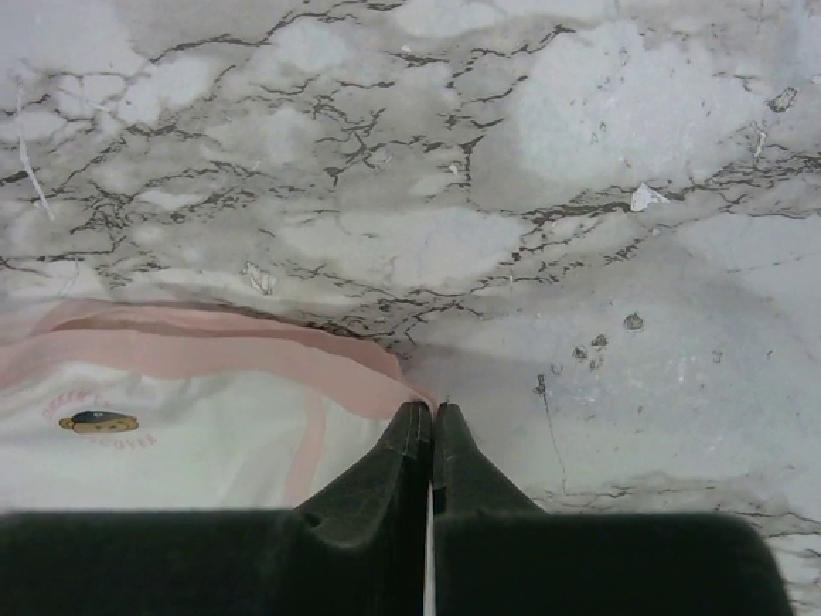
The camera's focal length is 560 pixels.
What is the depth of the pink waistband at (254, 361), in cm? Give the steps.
True span ≈ 13.9 cm
Edges: (15, 341), (403, 374)
Span in pixels = √((403 - 15)² + (374 - 341)²) = 389 px
Depth = focal length · true span / span in pixels = 560 · 13.9 / 389 = 20.0 cm
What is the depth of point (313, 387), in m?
0.186
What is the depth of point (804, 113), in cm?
15.1
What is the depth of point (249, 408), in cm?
19.1
